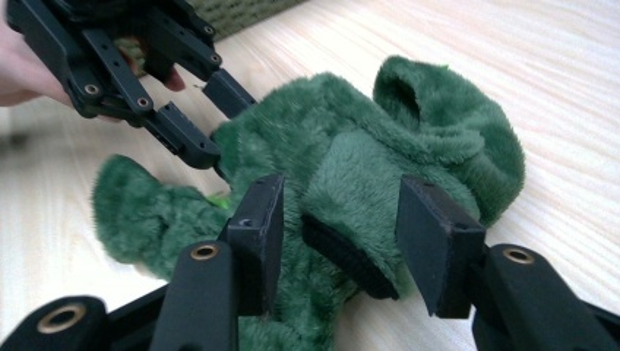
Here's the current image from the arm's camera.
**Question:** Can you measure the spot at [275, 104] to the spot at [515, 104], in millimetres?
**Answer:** 181

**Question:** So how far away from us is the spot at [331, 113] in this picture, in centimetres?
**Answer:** 16.7

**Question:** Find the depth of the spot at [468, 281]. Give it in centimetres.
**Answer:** 7.1

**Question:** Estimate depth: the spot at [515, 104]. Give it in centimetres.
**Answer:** 23.3

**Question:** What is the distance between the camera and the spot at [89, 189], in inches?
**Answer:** 9.4

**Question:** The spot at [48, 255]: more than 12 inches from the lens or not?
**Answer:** no

